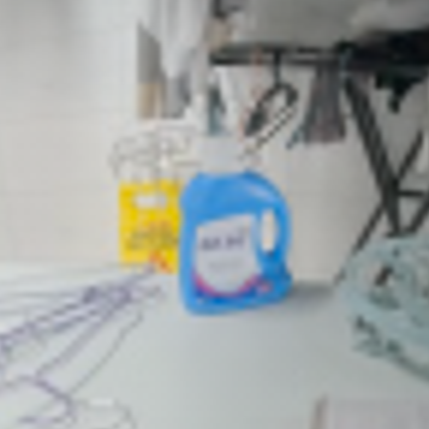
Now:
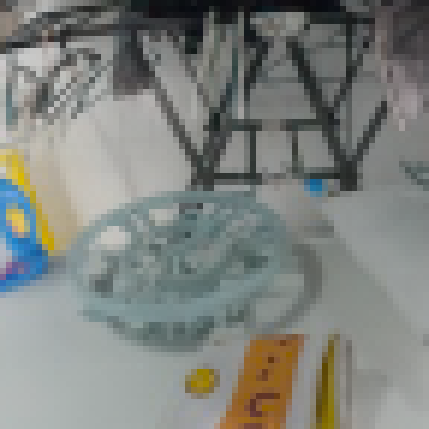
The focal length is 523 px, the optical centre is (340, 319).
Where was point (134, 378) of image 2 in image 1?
out of view
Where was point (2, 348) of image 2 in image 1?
[255, 370]
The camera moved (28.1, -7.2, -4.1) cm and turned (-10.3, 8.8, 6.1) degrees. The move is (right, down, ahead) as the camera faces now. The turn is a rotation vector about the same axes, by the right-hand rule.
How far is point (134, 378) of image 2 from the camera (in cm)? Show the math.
In image 1: out of view, so can't triangulate
Estimated depth ≈ 59.7 cm
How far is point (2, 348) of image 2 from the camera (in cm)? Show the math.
In image 1: (255, 370)
Lens distortion: too large to triangulate
Estimated depth ≈ 61.1 cm
